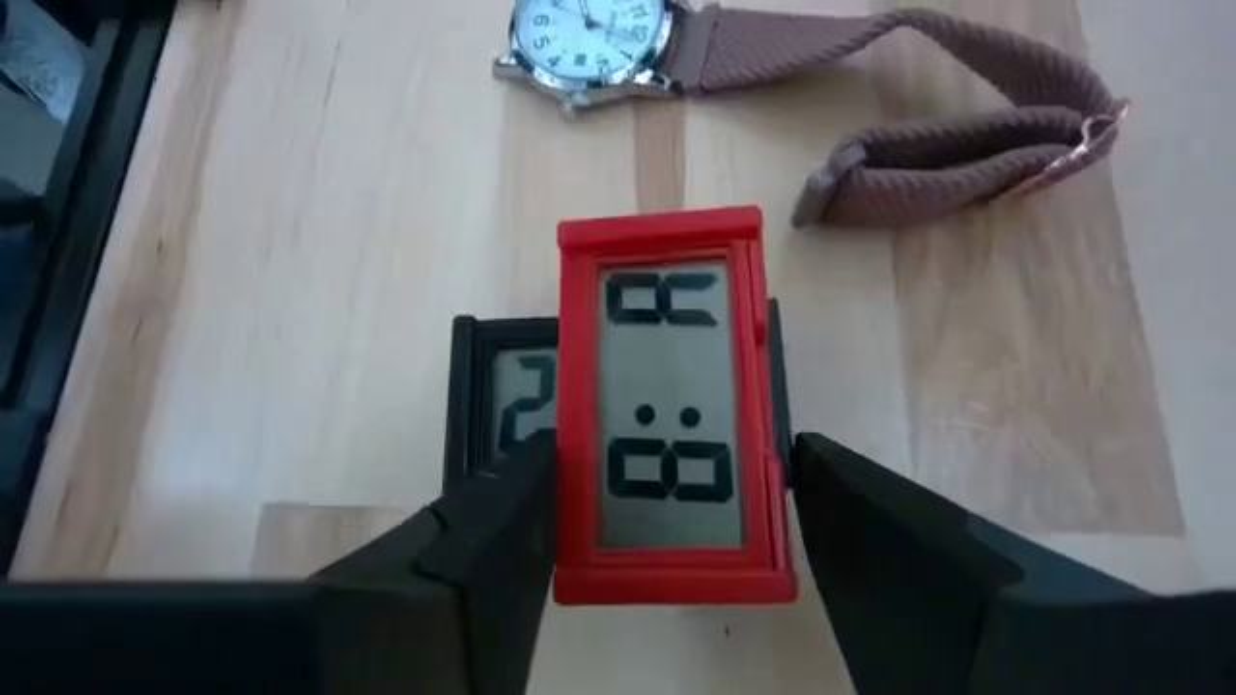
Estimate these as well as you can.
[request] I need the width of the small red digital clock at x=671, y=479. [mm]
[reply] About 33 mm.
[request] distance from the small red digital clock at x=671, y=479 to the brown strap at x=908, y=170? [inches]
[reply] About 2.8 in.
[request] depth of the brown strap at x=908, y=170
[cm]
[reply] About 11.2 cm.
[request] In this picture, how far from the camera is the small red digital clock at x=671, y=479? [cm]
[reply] About 9.5 cm.
